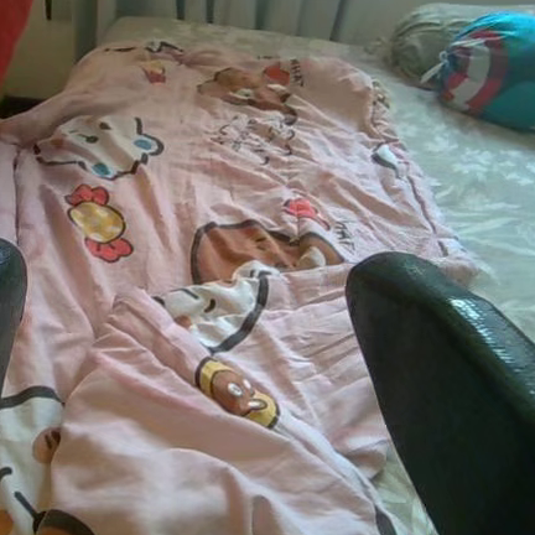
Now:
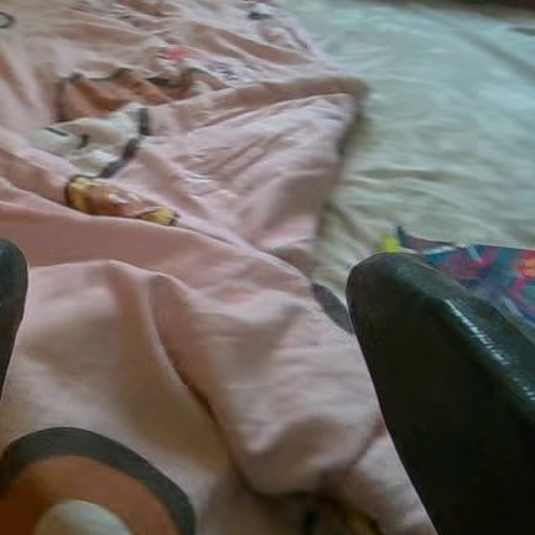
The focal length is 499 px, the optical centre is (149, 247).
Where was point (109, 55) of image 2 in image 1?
[240, 197]
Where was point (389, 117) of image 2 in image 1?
[494, 296]
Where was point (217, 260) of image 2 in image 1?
[304, 471]
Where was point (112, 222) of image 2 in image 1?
[230, 420]
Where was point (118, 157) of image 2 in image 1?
[237, 330]
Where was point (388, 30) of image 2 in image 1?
[514, 182]
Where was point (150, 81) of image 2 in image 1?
[272, 234]
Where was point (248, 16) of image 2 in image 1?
[372, 158]
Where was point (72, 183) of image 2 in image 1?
[202, 369]
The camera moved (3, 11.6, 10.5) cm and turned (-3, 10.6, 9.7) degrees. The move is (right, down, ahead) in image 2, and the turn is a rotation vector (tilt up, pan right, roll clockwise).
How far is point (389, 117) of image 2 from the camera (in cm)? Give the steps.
Same point in image 1: (494, 296)
Lens distortion: too large to triangulate
Depth by eye ≈ 57.6 cm
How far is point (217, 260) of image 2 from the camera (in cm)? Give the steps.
Same point in image 1: (304, 471)
Lens distortion: small
With the camera's turn undone = (304, 471) rotated by (3, -10.6, -9.7) degrees = (236, 412)
Parallax in y = 412 - 260 = 152 px
Pixels from centre = 412 - 247 = 165 px
Depth = (focal length · move down - pixels from centre · move ahead) / parallax = (499 · 11.6 - 165 · 10.5) / 152 = (5788.4 - 1732.5) / 152 = 4055.9 / 152 = 26.7 cm
